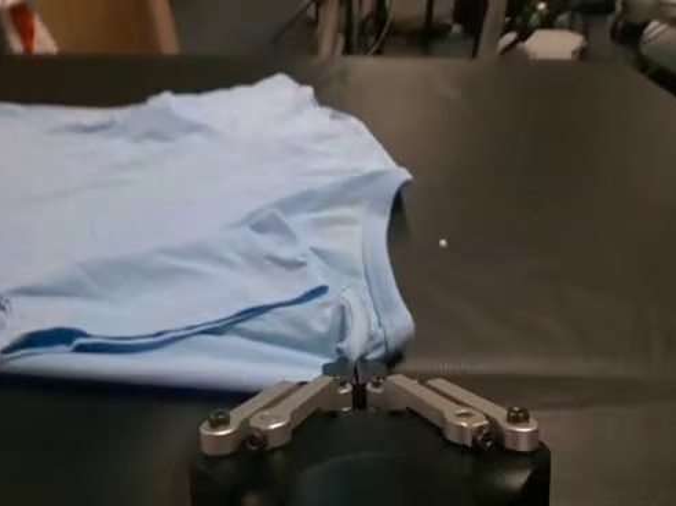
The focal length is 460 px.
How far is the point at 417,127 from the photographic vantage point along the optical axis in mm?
452

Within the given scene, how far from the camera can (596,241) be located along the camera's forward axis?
324 millimetres

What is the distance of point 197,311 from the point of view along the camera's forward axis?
266mm

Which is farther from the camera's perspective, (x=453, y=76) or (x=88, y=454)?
(x=453, y=76)

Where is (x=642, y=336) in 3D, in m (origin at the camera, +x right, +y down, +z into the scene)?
(0.175, 0.048, 0.260)

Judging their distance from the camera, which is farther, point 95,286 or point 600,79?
point 600,79

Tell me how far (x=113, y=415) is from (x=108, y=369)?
23 millimetres

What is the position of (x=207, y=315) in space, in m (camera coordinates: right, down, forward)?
(-0.077, 0.037, 0.264)

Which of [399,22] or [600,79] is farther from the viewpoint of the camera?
[399,22]

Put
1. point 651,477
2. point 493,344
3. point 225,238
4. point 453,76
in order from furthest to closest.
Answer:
point 453,76 > point 225,238 > point 493,344 > point 651,477

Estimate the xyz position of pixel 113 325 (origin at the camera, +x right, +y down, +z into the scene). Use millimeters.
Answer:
(-127, 41, 252)

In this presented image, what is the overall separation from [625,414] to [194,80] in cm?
52.7

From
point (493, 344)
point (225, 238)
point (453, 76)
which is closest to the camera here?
point (493, 344)

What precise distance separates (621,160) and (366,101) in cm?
25.4

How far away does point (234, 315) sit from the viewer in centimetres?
25.9

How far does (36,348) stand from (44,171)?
0.656ft

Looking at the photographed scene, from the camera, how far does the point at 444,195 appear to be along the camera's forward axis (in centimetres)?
36.4

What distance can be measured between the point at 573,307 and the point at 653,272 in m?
0.072

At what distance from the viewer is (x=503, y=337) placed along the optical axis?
10.18 inches

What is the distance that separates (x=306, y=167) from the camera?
37.1cm

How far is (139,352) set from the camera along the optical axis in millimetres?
255

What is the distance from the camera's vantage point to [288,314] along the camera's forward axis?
25.9 centimetres
